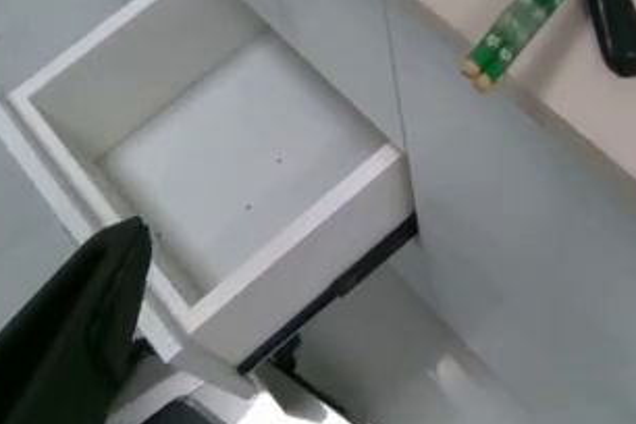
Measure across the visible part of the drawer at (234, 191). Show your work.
Real size: about 35.5 cm
Edge pixels: (107, 19), (319, 306)
Size in pixels = sqrt((319 - 107)^2 + (306 - 19)^2) = 357 px
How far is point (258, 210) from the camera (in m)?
0.726
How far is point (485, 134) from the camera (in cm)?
36.2
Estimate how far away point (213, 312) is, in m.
0.552
